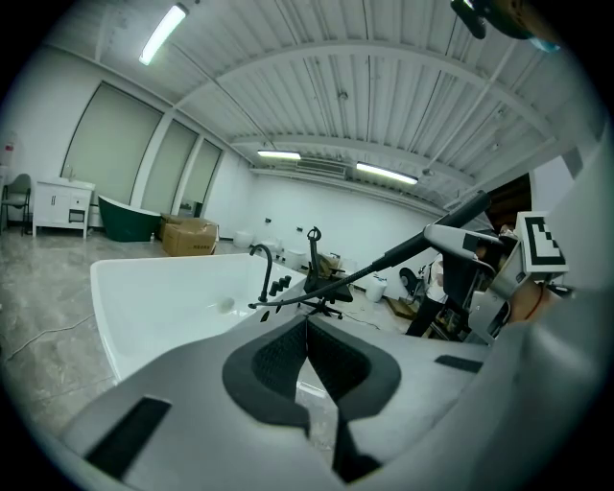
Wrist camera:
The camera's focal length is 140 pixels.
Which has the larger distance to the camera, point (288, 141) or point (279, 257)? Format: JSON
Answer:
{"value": "point (279, 257)"}
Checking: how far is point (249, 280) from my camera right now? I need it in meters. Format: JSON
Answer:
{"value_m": 1.52}
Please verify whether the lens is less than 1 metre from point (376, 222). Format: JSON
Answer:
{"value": false}
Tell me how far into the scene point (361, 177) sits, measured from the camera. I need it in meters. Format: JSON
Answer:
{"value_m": 3.59}
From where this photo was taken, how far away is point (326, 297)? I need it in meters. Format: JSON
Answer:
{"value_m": 1.62}
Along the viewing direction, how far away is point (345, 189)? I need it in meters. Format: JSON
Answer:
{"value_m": 3.80}
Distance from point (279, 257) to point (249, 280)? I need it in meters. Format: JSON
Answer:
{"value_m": 2.81}
